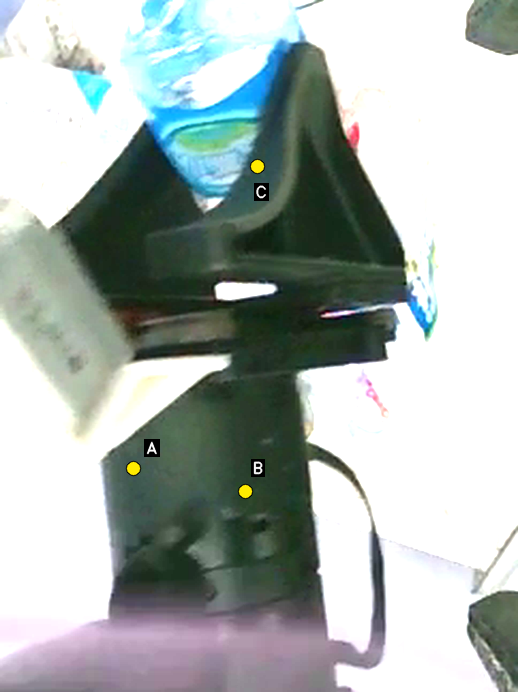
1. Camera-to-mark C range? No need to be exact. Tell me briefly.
246 millimetres, roughly.
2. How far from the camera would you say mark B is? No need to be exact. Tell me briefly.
Roughly 233 millimetres from the viewpoint.
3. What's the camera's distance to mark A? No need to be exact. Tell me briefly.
Looks like 237 millimetres.
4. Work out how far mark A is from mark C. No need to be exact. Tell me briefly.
My estimate is 84 millimetres.
